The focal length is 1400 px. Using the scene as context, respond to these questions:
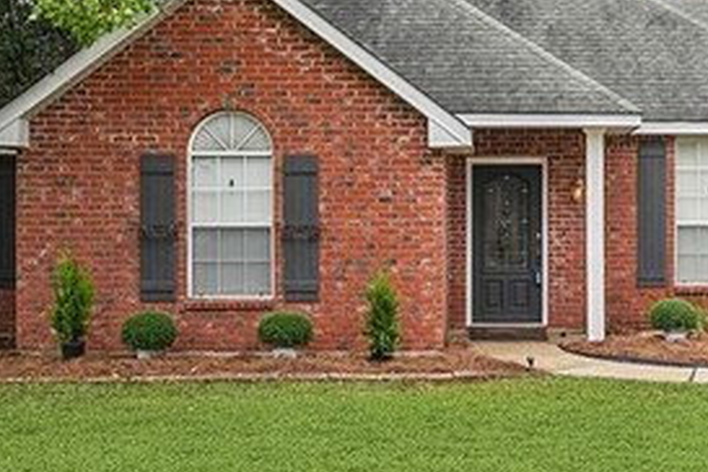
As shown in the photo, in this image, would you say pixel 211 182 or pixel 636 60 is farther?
pixel 636 60

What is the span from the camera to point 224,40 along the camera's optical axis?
49.4ft

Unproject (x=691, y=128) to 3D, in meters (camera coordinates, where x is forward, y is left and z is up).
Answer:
(17.25, -4.23, 1.34)

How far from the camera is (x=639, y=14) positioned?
19.7 meters

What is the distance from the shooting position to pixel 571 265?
17564 mm

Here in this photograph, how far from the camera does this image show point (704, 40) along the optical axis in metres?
19.0

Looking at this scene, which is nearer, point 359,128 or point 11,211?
point 359,128

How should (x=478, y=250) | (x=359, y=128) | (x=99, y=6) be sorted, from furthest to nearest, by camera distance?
(x=478, y=250) → (x=359, y=128) → (x=99, y=6)

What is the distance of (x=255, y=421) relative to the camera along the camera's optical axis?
36.8 ft

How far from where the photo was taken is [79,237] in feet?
50.2

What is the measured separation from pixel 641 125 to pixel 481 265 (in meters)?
2.71

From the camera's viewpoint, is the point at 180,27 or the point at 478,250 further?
the point at 478,250

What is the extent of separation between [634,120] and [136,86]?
5.63 meters

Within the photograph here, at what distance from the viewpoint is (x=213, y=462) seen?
963 centimetres

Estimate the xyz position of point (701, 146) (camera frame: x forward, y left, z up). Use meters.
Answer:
(17.62, -4.45, 1.14)

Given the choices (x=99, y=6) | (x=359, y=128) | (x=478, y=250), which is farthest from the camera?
(x=478, y=250)

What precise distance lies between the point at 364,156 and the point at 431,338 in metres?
2.07

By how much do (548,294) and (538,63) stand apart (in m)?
2.93

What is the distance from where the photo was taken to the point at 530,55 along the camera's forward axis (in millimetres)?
17272

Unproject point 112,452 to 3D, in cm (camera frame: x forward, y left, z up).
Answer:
(1010, 166, -149)

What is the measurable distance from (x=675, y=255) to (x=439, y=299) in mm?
4083

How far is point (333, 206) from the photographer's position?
49.6 ft

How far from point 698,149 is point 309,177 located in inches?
217
